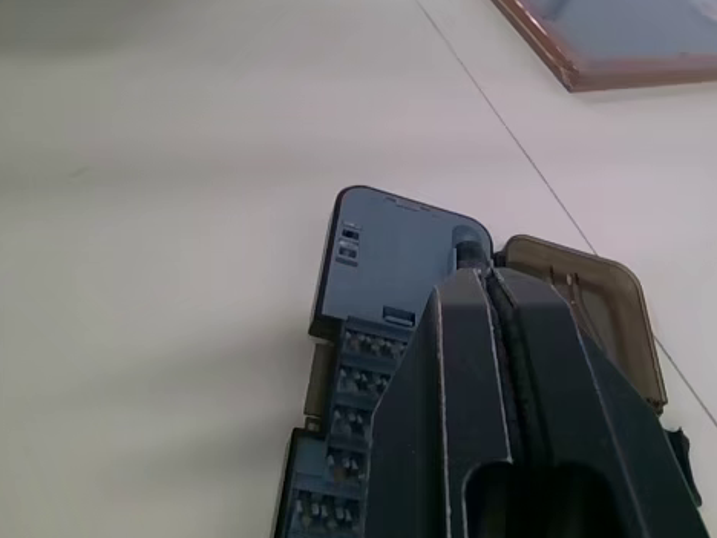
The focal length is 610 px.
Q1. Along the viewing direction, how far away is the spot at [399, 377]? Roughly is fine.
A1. 7 cm

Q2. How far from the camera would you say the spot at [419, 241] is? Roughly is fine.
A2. 27 cm

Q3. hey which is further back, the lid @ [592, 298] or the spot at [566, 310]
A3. The lid @ [592, 298]

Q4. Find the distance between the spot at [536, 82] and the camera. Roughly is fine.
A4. 47 cm

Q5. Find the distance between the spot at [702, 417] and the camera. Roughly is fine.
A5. 31 cm

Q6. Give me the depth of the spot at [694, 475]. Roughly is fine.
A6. 29 cm

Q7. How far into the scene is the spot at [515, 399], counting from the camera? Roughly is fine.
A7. 6 cm

